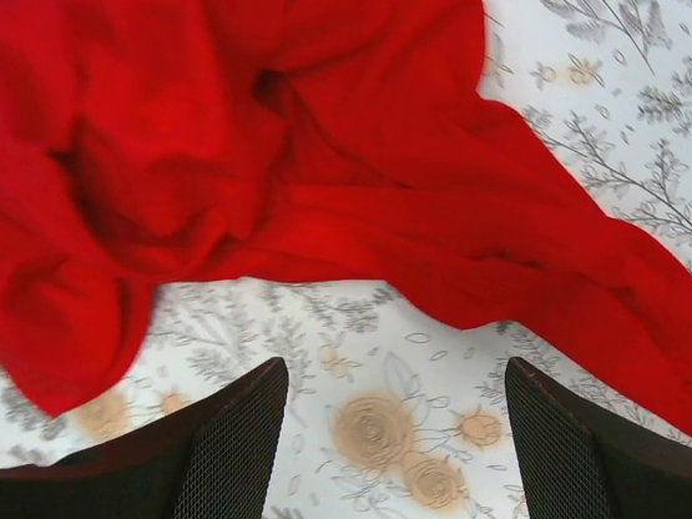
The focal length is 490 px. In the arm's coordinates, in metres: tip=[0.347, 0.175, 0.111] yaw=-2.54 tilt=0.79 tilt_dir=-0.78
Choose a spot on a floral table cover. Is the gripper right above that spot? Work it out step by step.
Floral table cover: pixel (663, 100)
Where the gripper would land: (435, 323)
Offset right in the picture ≈ 0.100 m
Offset up in the picture ≈ 0.102 m
Picture right, in the arm's axes = (cos(yaw), sin(yaw)) = (cos(-2.54), sin(-2.54)) = (-0.824, -0.566)
Picture up, in the arm's axes = (-sin(yaw), cos(yaw)) = (0.566, -0.824)
Move = offset right · picture right + offset up · picture up = 0.100 · (-0.824, -0.566) + 0.102 · (0.566, -0.824) = (-0.025, -0.141) m
Goal = tip + move = (0.347, 0.175) + (-0.025, -0.141) = (0.322, 0.034) m
Length of the move = √((-0.025)² + (-0.141)²) = 0.143 m
Lined up (within 0.02 m)? 0.143 ≥ 0.02, so no
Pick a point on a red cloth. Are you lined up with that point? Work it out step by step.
Red cloth: pixel (190, 140)
Where the gripper would land: (435, 323)
Offset right in the picture ≈ -0.089 m
Offset up in the picture ≈ 0.081 m
Picture right, in the arm's axes = (cos(yaw), sin(yaw)) = (cos(-2.54), sin(-2.54)) = (-0.824, -0.566)
Picture up, in the arm's axes = (-sin(yaw), cos(yaw)) = (0.566, -0.824)
Move = offset right · picture right + offset up · picture up = -0.089 · (-0.824, -0.566) + 0.081 · (0.566, -0.824) = (0.119, -0.016) m
Goal = tip + move = (0.347, 0.175) + (0.119, -0.016) = (0.466, 0.159) m
Length of the move = √(0.119² + (-0.016)²) = 0.120 m
Lined up (within 0.02 m)? 0.120 ≥ 0.02, so no
